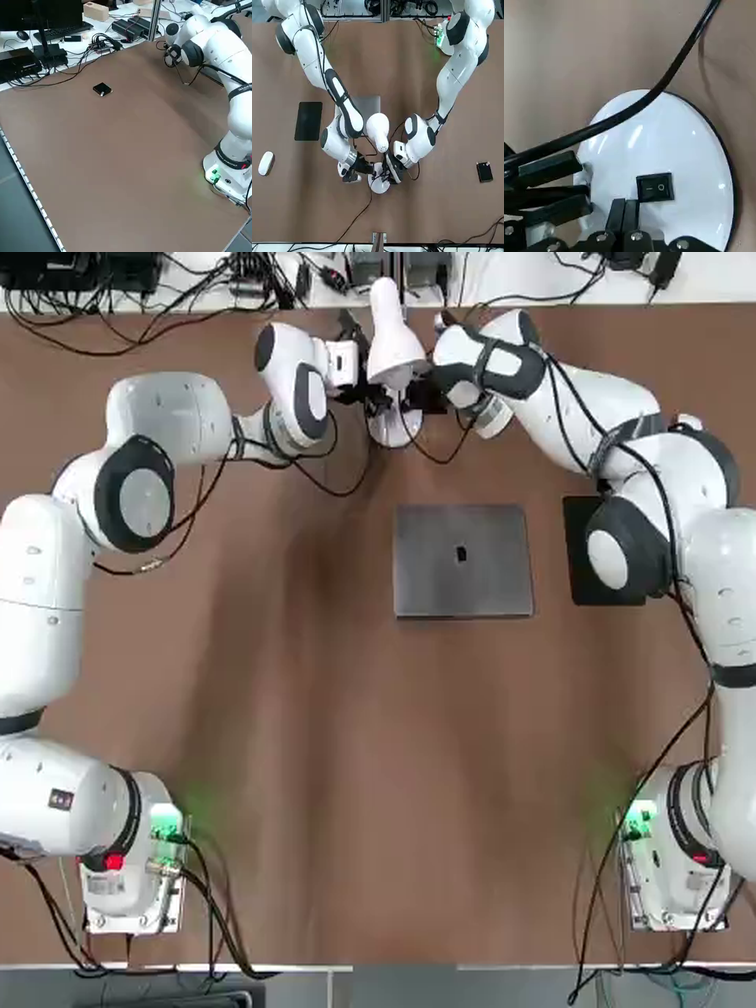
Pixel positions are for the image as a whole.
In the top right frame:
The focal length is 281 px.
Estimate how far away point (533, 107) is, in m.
0.321
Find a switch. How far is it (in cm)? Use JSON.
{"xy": [656, 188], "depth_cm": 17.6}
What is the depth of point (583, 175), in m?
0.215
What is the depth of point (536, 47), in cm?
33.2
